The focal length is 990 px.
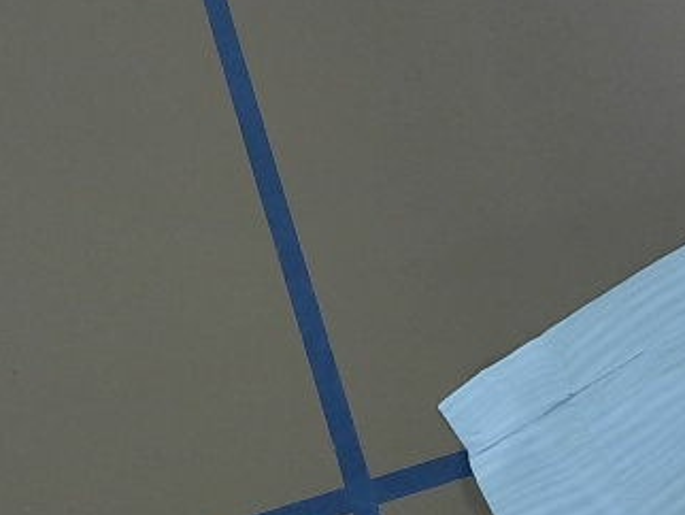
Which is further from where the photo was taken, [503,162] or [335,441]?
[503,162]

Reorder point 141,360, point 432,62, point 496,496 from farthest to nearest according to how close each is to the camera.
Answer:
point 432,62 → point 141,360 → point 496,496

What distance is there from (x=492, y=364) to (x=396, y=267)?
0.179 ft

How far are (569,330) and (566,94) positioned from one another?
102 mm

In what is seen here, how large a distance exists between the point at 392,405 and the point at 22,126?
0.638 feet

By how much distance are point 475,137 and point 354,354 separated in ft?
0.343

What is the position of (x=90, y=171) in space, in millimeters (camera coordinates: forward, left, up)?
(414, 104, 36)

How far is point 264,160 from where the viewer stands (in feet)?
1.354

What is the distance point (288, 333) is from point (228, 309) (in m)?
0.026

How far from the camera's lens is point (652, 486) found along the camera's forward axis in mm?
367

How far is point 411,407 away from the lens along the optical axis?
0.382 meters

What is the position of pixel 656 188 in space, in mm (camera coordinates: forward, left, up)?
(403, -129, 28)

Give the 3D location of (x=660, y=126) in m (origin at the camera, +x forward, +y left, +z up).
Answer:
(0.411, -0.133, 0.055)

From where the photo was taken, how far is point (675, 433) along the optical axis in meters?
0.373

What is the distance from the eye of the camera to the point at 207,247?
1.323 ft

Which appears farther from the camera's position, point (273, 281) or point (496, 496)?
point (273, 281)

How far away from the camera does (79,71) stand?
42.8 cm

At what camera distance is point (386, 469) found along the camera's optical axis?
376mm

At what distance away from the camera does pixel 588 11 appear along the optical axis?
1.400 ft

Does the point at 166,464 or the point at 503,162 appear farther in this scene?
the point at 503,162

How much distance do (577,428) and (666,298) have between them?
64 millimetres

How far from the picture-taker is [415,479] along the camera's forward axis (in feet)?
1.229

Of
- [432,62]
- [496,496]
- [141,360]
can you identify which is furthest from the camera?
[432,62]
